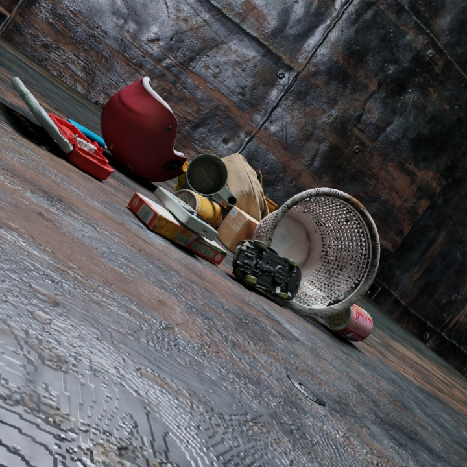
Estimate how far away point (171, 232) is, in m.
0.885
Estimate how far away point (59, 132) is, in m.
0.915
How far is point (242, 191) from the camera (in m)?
1.329
